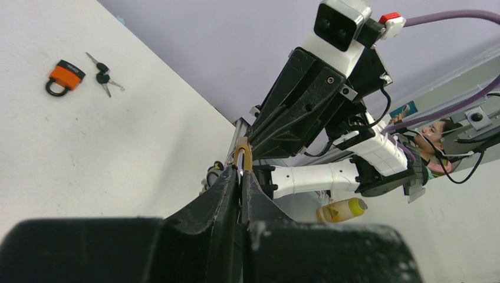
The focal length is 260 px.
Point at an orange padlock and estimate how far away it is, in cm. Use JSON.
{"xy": [66, 76], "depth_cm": 46.6}
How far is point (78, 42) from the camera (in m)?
0.54
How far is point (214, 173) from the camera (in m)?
0.66
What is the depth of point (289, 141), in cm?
27.0
